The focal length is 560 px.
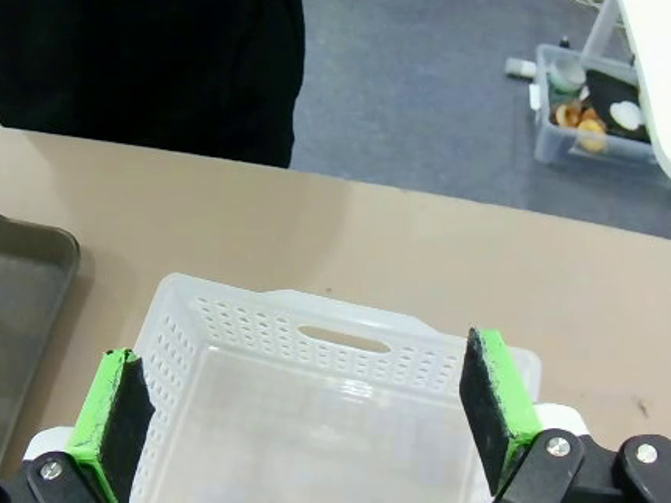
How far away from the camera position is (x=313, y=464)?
0.327 m

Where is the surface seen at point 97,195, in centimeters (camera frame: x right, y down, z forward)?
(-19.0, -4.4, 42.3)

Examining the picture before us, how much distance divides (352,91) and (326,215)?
135.6 centimetres

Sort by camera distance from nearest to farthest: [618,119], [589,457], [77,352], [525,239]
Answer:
[589,457] < [77,352] < [525,239] < [618,119]

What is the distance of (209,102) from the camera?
477 mm

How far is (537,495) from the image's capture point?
85mm

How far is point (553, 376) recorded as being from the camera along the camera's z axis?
1.164 ft

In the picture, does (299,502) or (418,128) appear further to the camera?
(418,128)

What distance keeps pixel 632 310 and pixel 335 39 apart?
64.39 inches

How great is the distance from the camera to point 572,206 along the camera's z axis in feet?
4.900

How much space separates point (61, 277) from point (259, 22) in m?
0.262

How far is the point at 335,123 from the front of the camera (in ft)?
5.322

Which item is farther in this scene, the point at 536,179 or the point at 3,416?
the point at 536,179

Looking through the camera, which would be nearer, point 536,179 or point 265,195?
point 265,195

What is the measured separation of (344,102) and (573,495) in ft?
5.408

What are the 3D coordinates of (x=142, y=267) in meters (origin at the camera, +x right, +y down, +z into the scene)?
(-0.139, 0.012, 0.393)

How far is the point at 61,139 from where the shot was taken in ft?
1.473

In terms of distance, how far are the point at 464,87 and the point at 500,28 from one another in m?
0.384

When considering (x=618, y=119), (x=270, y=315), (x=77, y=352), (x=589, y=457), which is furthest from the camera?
(x=618, y=119)

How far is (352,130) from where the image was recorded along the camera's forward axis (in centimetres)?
160.9

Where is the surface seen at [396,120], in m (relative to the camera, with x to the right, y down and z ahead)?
(0.182, -0.384, 1.634)

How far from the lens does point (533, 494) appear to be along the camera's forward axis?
0.280 feet

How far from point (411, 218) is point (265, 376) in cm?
15.7
